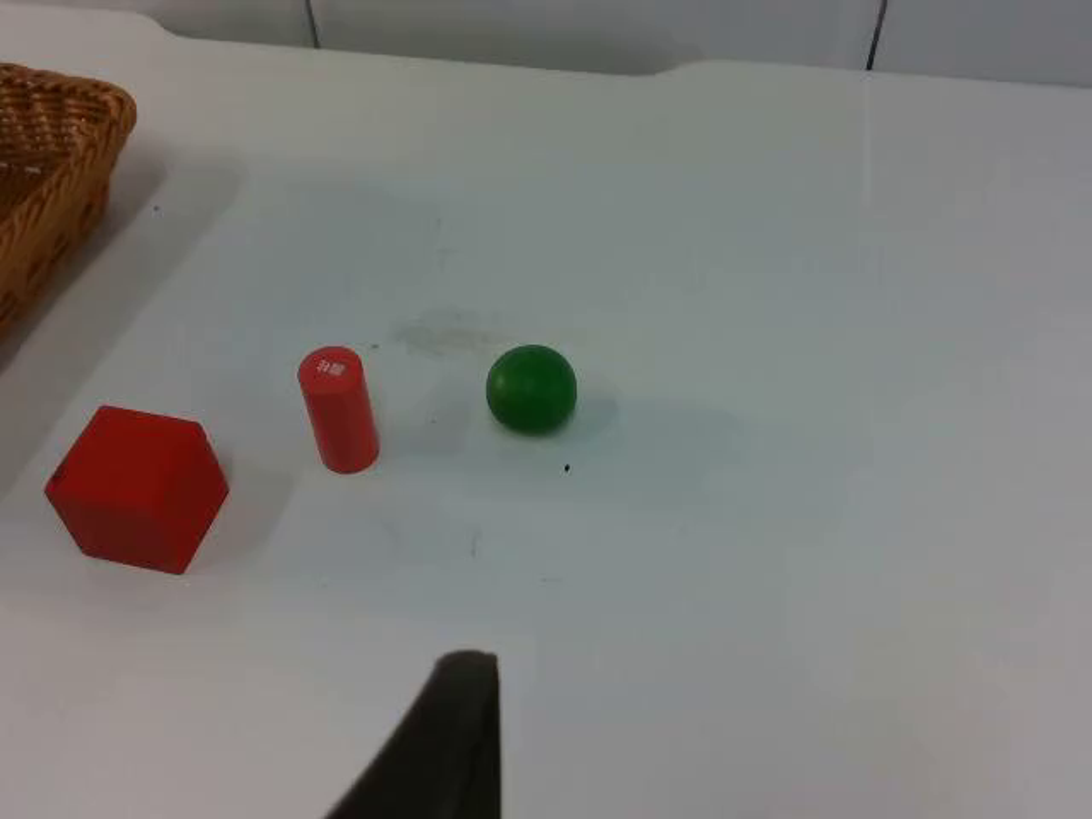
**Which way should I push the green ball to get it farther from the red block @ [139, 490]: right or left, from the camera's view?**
Right.

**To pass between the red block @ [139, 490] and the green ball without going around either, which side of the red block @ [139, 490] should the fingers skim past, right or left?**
Right.

